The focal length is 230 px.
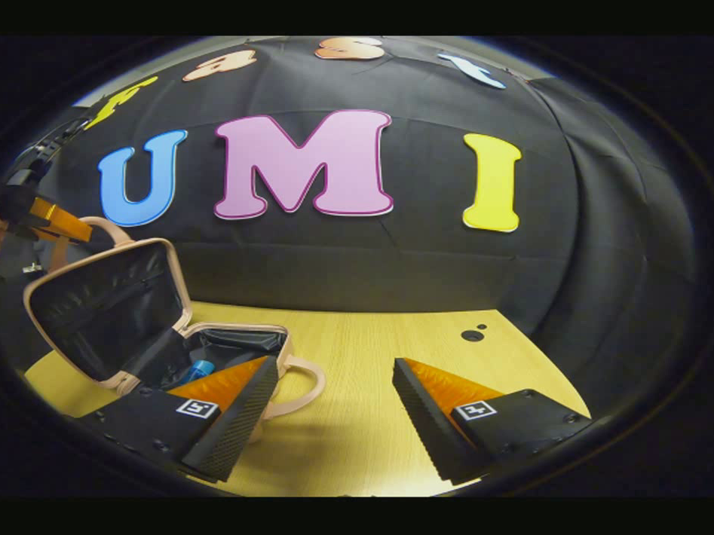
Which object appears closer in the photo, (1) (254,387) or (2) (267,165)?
(1) (254,387)

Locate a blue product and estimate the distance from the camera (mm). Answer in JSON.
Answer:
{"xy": [199, 368], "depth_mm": 270}

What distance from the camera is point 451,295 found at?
0.546m

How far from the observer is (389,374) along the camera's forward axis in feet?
1.149

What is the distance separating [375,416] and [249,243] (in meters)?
0.447

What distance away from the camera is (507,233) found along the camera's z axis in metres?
0.469

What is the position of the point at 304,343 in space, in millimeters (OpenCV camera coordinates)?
(-103, 175, 430)

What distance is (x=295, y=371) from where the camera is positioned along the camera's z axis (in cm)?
34.1

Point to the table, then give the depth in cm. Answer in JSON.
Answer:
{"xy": [363, 372], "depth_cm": 35.5}

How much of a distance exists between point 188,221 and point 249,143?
25.6 cm

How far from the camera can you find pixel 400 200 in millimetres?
432

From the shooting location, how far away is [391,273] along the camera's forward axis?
510mm

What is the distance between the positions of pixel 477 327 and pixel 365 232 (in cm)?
38.2

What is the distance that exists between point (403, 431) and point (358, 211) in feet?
1.423

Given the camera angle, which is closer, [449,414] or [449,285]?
[449,414]

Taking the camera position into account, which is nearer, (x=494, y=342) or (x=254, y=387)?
(x=254, y=387)

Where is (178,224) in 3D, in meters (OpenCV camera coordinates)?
(-0.434, -0.134, 0.420)

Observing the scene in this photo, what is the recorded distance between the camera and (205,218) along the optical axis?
0.419m

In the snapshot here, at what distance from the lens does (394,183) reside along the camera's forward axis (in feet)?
1.364

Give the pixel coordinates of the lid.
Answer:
(107, 312)
